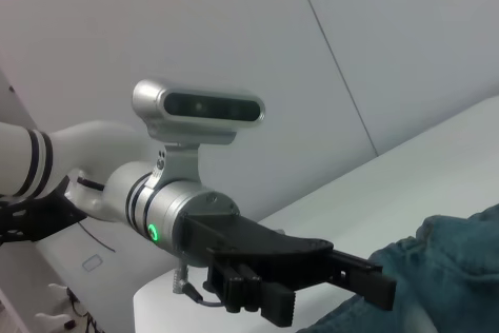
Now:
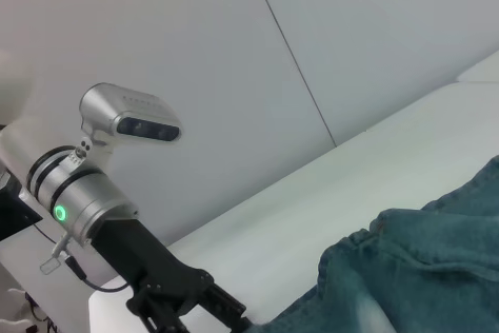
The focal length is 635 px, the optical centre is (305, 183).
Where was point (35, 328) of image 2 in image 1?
[73, 323]
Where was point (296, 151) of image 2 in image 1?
[338, 159]
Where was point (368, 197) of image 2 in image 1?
[412, 207]
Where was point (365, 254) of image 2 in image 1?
[412, 261]
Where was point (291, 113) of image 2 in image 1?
[335, 121]
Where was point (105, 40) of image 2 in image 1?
[159, 47]
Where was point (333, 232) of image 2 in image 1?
[376, 240]
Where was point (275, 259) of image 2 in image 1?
hidden
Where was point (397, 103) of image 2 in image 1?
[440, 114]
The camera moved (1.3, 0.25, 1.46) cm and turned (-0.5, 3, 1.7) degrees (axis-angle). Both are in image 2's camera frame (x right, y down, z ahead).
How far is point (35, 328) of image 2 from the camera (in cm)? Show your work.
Match in image 1: (73, 323)
Lens distortion: small
With the camera's turn undone = (73, 323) rotated by (0.5, -3, -1.7) degrees = (39, 327)
Shift in x = 39 − 35 = 4 px, too small to triangulate
Estimated depth ≈ 305.5 cm
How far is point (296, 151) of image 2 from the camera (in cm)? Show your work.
Match in image 1: (338, 159)
Lens distortion: small
With the camera's turn undone = (338, 159) rotated by (0.5, -3, -1.7) degrees = (304, 153)
Shift in x = 304 − 296 = 8 px, too small to triangulate
Estimated depth ≈ 93.1 cm
